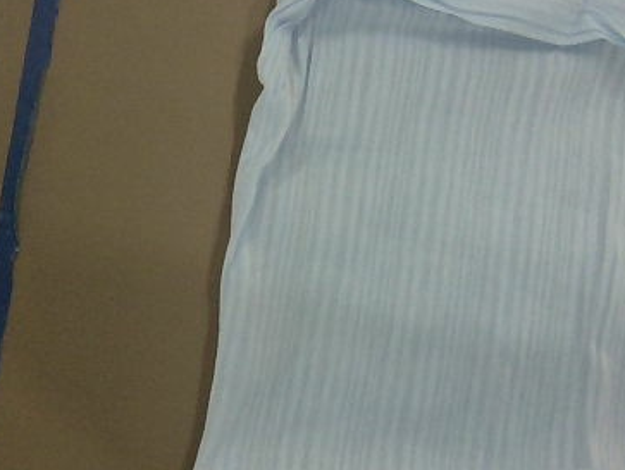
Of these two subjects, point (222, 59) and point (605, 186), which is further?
point (605, 186)

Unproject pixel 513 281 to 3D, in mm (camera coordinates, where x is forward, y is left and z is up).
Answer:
(316, -76, -17)

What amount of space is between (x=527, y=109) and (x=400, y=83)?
52mm

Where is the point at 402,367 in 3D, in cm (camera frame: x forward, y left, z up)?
(30.2, -3.2, -4.9)

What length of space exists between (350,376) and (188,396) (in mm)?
59

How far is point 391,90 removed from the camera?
12.23 inches

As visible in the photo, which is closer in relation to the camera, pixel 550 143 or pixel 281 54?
pixel 281 54

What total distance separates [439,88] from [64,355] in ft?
0.568

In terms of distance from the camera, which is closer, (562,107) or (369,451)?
(369,451)

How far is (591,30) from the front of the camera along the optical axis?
331 mm

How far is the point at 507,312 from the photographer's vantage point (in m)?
0.314

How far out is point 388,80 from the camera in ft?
1.018

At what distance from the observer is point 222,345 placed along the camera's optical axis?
0.288 m

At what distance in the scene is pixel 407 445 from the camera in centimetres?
29.9

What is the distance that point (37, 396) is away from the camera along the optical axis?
0.900 ft

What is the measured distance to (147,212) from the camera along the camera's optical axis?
288 mm

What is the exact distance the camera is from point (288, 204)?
297 mm

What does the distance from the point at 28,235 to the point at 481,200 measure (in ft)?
0.559

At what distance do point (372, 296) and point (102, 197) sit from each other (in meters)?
0.106

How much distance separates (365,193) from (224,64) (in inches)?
2.85

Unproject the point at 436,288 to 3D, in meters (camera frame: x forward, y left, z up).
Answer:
(0.309, -0.046, -0.020)
